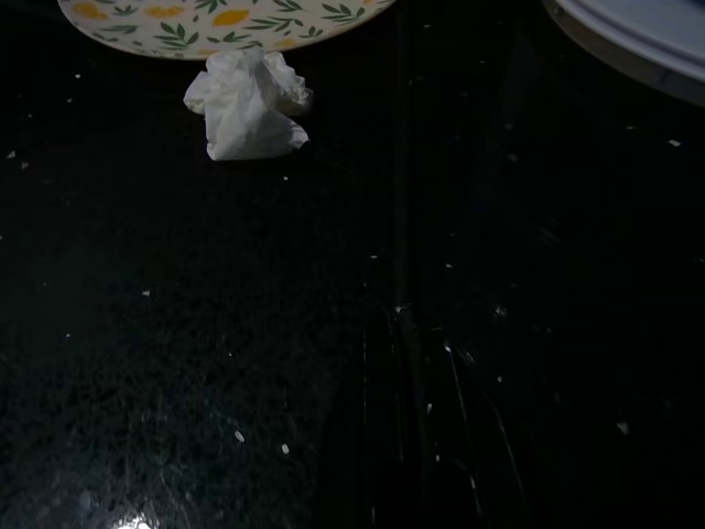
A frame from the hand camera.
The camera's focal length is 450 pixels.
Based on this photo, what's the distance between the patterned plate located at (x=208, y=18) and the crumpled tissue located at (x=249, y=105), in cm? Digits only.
10.9

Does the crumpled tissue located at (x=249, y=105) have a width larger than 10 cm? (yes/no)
no

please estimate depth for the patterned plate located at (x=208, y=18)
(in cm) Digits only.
23.5

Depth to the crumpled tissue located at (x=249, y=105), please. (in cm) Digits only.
16.3

